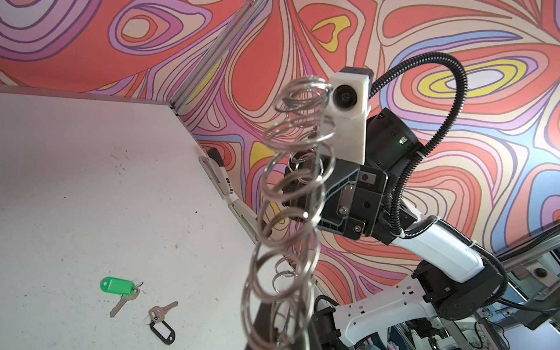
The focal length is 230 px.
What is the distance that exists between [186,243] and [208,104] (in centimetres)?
50.4

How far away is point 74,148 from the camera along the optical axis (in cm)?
45.1

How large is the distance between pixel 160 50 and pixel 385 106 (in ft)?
2.14

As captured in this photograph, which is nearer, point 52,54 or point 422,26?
point 52,54

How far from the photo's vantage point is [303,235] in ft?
0.23

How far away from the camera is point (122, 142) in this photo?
0.55 metres

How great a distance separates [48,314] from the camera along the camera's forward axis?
291 mm

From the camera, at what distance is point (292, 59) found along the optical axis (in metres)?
0.73

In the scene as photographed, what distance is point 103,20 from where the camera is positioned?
483 mm

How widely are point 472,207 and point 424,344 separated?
2.932 feet

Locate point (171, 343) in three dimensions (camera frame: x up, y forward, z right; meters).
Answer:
(-0.259, 0.374, -0.178)

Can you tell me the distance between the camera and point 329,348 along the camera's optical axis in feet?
1.58

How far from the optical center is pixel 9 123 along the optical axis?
392mm

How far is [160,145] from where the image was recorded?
645mm

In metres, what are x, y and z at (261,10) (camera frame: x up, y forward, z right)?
(0.482, 0.737, -0.059)

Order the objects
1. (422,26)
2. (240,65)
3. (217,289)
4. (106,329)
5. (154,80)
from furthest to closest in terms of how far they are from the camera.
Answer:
1. (240,65)
2. (154,80)
3. (422,26)
4. (217,289)
5. (106,329)

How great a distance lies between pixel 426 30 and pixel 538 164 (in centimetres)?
44.2

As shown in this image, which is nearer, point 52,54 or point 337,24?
point 52,54

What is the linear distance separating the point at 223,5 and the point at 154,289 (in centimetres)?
70.5

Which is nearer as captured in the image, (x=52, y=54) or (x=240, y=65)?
(x=52, y=54)

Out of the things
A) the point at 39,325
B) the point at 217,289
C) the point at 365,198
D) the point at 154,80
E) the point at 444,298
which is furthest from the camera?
the point at 154,80

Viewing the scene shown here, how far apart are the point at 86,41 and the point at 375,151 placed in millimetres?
609

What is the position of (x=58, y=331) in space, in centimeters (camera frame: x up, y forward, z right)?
(-18.6, 28.9, -28.1)
